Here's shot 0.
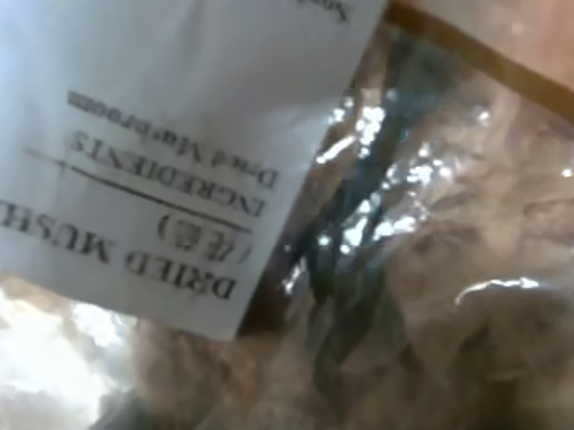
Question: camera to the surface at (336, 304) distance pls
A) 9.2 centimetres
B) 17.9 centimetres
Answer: A

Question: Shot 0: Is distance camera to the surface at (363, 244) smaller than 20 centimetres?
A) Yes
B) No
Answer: A

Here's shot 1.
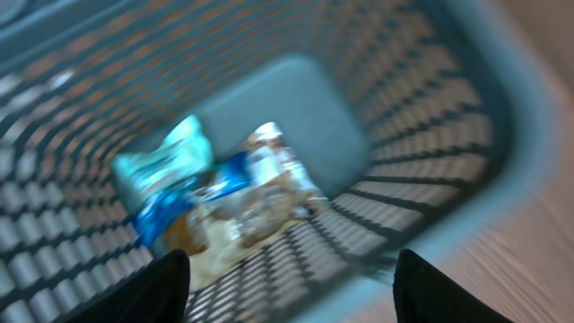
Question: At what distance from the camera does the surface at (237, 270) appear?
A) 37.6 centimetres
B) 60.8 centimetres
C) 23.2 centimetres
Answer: A

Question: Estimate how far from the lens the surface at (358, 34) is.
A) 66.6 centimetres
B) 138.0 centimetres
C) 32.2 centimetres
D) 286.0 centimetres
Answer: C

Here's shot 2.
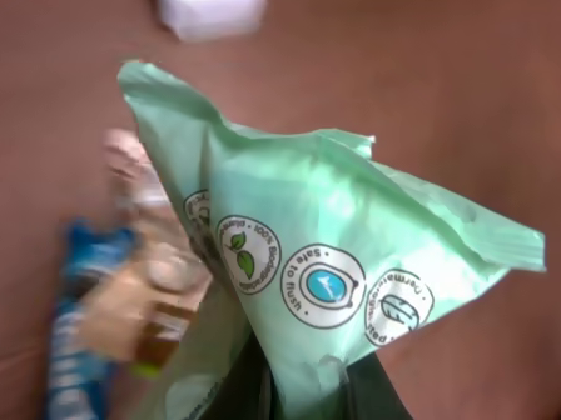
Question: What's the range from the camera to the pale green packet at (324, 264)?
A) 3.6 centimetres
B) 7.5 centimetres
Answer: B

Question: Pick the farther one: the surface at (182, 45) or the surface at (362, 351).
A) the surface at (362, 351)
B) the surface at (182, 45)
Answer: B

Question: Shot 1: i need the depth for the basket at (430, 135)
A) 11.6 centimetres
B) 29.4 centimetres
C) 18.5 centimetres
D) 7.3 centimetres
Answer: B

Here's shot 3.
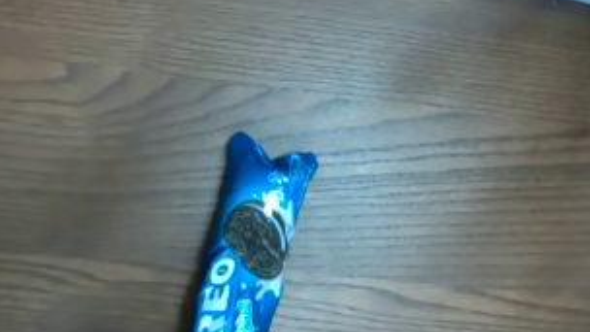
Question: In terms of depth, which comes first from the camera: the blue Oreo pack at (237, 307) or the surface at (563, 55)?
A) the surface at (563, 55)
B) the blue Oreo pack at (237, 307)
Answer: B

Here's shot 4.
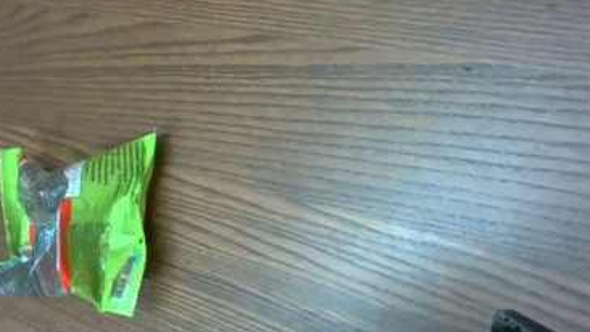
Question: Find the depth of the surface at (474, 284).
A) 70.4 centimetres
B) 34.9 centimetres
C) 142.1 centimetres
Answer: B

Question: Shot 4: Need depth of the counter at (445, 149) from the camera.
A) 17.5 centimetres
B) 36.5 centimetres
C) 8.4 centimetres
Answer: B

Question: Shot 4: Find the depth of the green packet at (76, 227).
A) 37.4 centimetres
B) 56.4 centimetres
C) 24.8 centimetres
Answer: A

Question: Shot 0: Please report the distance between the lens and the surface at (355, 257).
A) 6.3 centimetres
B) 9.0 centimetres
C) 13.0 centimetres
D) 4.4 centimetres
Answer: B

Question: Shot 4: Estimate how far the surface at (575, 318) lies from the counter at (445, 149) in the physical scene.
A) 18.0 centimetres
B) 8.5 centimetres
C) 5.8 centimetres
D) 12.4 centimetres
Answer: D

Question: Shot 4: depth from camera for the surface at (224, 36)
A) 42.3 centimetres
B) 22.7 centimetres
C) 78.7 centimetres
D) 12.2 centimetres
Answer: A

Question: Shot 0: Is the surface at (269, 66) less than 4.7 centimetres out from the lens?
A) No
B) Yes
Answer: A

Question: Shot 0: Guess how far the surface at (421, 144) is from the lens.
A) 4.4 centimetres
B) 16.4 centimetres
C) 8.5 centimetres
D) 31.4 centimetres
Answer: C

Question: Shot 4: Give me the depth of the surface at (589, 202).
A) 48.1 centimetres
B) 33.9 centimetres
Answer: B

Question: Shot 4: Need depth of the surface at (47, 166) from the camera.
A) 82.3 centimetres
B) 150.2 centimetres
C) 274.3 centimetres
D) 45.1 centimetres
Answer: D

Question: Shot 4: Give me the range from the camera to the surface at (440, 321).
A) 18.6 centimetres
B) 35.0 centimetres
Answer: B

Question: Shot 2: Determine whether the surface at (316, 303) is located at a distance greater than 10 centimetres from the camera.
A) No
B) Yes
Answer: A

